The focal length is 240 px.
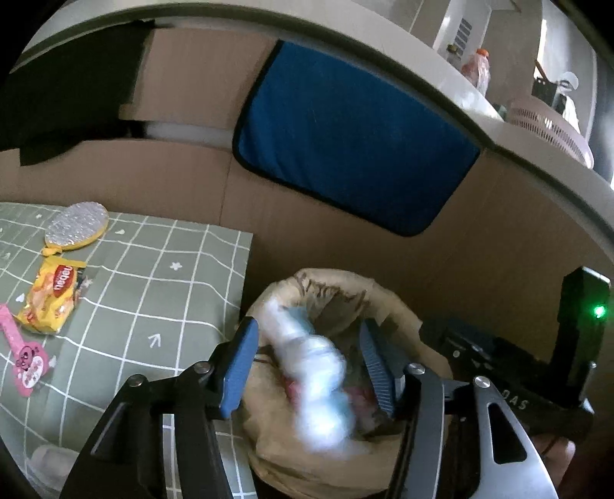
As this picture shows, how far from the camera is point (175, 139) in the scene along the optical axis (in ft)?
0.796

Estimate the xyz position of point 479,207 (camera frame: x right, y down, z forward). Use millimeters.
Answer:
(319, -96, 348)

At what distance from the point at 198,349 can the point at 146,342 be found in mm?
49

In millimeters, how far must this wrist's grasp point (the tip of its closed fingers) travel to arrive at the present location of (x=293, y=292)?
112

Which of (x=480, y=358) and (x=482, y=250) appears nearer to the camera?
(x=480, y=358)

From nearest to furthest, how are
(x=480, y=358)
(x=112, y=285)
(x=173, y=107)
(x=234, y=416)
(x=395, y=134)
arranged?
1. (x=480, y=358)
2. (x=234, y=416)
3. (x=112, y=285)
4. (x=173, y=107)
5. (x=395, y=134)

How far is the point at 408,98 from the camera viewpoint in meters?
0.249

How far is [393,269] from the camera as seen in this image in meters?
0.472

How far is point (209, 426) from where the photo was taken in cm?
5.0

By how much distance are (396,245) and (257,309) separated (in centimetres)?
31.4

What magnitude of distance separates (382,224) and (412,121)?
0.180 m

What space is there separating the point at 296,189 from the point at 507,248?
36.1 cm

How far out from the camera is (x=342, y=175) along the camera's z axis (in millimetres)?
313

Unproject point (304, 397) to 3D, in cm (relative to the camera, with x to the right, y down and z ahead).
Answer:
(-0.2, 9.8, 14.7)

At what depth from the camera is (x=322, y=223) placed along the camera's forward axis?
0.367 meters

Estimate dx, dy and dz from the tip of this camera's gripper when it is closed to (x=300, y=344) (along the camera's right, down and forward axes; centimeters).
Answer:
(-0.6, 3.0, 4.0)

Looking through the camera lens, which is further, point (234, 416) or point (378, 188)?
point (378, 188)

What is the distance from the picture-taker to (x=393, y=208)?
0.366 m

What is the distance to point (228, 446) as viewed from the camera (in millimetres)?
125

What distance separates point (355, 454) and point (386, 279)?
394 mm

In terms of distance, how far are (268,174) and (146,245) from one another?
0.594ft

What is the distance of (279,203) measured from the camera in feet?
1.084

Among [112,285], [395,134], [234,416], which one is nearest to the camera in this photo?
[234,416]

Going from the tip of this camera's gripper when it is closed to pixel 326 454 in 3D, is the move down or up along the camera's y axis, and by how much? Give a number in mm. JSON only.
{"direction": "down", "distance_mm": 102}

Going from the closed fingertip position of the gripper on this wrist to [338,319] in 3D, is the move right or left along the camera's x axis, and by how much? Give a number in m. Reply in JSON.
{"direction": "right", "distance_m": 0.039}

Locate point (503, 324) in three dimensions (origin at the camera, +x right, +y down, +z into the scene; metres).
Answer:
(0.325, 0.107, 0.282)

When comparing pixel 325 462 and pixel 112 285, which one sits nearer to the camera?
pixel 325 462
